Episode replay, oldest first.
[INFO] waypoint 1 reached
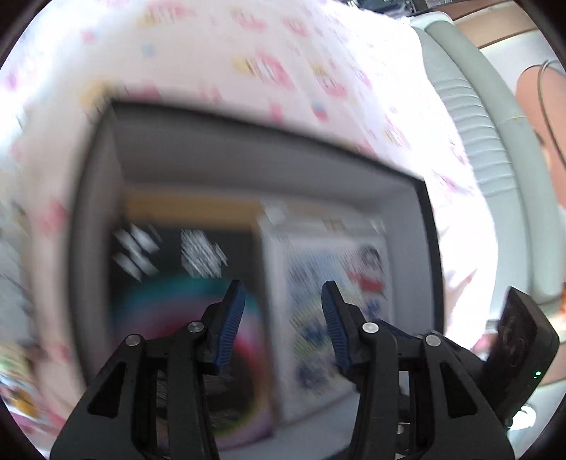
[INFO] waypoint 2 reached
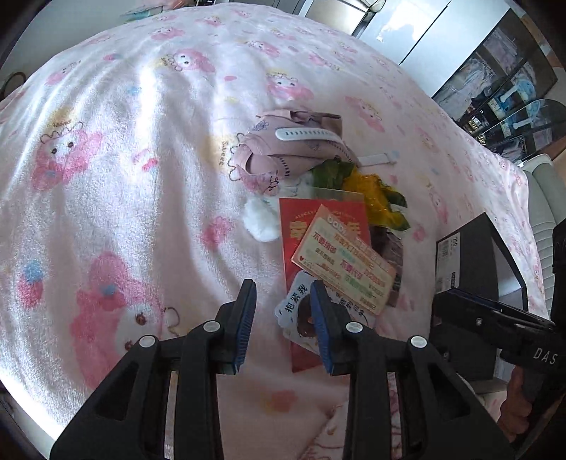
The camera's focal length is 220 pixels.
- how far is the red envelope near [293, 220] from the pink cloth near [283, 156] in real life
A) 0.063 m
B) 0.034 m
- A) 0.063 m
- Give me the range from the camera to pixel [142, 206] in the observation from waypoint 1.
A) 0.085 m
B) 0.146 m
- B) 0.146 m
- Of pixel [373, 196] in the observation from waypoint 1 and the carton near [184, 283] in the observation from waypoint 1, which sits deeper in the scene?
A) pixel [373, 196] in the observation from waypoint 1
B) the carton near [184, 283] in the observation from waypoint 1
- A) pixel [373, 196] in the observation from waypoint 1
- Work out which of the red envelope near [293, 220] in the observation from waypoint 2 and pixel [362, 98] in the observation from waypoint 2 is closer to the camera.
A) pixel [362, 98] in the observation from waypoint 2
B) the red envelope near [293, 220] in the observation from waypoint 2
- B) the red envelope near [293, 220] in the observation from waypoint 2
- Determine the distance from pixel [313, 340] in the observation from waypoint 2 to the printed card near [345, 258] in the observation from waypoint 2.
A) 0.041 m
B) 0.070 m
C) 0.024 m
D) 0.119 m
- B) 0.070 m
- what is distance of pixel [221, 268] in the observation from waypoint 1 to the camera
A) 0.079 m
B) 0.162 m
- B) 0.162 m
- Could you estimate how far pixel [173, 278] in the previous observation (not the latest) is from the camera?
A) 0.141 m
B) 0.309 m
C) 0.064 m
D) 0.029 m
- A) 0.141 m
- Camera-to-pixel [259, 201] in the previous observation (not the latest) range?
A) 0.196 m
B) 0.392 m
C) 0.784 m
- A) 0.196 m
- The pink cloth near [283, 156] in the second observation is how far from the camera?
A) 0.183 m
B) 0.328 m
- A) 0.183 m
